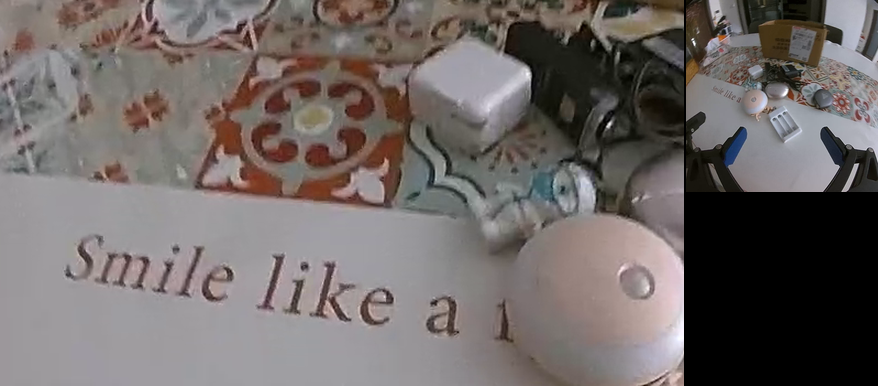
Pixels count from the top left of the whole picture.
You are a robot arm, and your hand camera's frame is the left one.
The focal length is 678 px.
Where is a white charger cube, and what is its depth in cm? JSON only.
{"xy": [471, 101], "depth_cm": 28.2}
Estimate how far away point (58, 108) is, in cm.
35.8
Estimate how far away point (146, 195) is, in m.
0.310
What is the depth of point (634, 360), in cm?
20.9
